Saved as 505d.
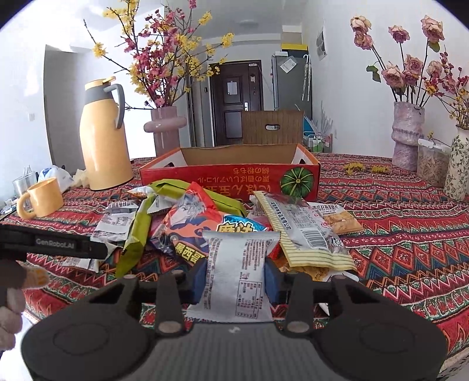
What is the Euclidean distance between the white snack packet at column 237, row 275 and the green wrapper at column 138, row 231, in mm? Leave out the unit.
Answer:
157
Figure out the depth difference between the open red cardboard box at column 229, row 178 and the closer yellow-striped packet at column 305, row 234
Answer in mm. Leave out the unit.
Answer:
149
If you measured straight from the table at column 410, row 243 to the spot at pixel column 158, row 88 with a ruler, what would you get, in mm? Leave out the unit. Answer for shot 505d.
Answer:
727
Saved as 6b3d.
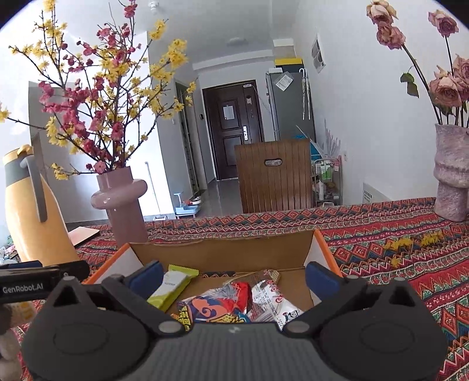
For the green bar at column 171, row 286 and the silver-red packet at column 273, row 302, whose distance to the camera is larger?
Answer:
green bar
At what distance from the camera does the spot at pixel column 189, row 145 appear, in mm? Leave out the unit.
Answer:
3569
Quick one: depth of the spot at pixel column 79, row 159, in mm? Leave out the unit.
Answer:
2789
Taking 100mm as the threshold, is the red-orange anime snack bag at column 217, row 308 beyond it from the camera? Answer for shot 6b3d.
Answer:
yes
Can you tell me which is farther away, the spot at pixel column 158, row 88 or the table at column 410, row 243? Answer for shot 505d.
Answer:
spot at pixel column 158, row 88
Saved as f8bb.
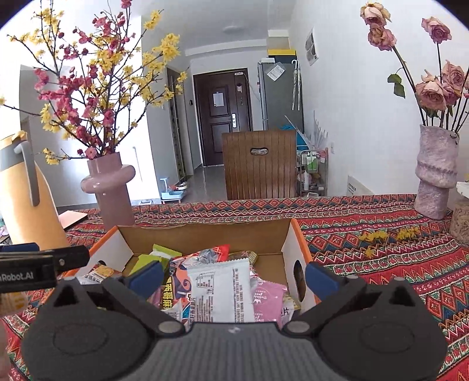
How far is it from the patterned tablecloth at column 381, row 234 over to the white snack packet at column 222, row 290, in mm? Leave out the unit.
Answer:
334
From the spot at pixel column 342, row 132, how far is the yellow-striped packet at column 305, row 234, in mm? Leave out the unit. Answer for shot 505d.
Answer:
1788
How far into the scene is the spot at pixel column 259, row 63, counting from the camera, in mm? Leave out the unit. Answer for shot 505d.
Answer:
3974
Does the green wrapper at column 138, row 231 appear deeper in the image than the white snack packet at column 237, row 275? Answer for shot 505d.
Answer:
yes
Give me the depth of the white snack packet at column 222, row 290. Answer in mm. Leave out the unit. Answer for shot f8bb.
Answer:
202
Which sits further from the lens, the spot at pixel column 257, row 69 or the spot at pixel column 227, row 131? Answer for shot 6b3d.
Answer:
spot at pixel column 227, row 131
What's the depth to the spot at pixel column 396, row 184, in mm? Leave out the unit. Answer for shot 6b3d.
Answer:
878
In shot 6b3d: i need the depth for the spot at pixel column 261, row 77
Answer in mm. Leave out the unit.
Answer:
3826
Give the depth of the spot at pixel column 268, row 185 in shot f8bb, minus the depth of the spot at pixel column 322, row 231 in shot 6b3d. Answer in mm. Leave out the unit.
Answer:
703
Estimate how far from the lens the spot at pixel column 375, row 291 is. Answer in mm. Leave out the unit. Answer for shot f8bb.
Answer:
71
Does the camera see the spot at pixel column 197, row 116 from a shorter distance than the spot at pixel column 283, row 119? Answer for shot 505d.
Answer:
no
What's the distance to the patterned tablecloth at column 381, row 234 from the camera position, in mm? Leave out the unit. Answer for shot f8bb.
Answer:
353
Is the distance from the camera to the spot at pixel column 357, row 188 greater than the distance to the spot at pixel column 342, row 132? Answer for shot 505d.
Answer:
no
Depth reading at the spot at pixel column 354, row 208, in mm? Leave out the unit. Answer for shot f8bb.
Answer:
509
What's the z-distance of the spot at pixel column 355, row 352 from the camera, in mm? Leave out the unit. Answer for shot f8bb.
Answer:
40
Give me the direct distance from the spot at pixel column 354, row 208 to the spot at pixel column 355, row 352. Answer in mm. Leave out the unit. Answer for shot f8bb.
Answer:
549
